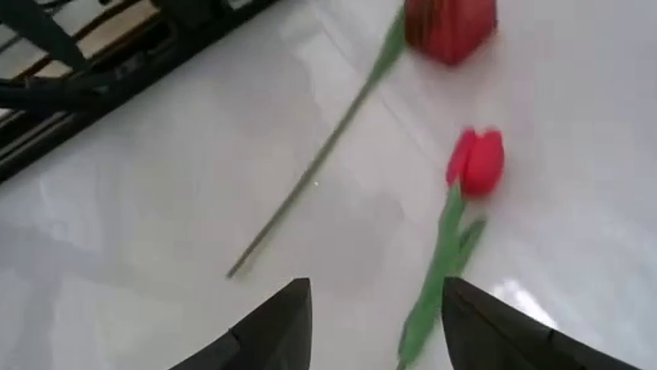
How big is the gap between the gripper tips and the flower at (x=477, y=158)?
16.7 centimeters.
